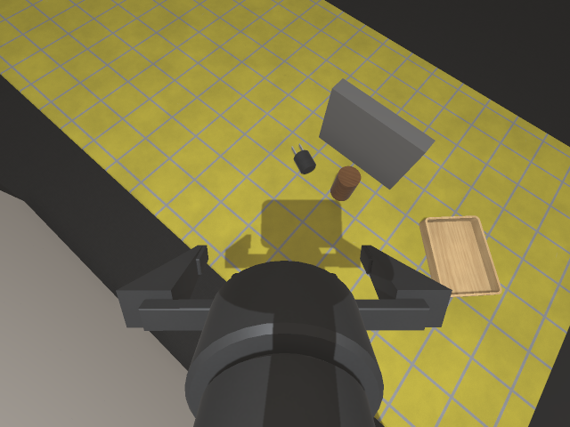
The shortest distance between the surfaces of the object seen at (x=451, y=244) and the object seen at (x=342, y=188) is 10.8 centimeters.
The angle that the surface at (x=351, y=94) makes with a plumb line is 89°.
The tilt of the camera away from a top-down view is 20°.
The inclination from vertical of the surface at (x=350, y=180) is 90°.
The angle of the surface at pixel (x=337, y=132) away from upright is 0°.
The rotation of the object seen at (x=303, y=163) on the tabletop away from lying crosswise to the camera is 64°.
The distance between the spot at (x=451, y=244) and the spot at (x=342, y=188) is 18.0 centimeters.
